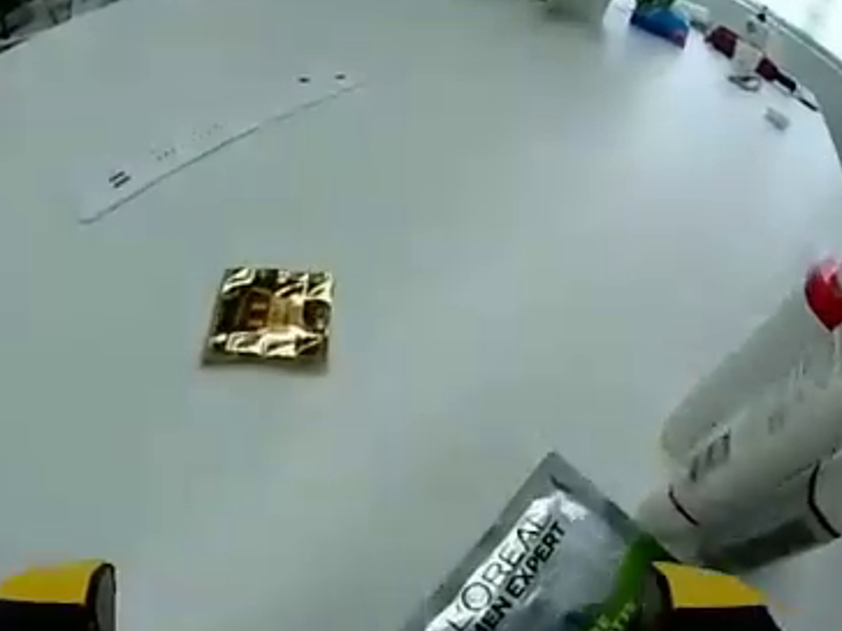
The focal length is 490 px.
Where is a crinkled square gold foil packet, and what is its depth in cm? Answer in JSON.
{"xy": [272, 312], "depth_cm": 25.5}
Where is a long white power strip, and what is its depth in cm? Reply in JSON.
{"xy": [107, 184], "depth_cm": 31.2}
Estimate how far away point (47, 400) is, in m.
0.22
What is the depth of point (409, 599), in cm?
18.3
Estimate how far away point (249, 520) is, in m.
0.20
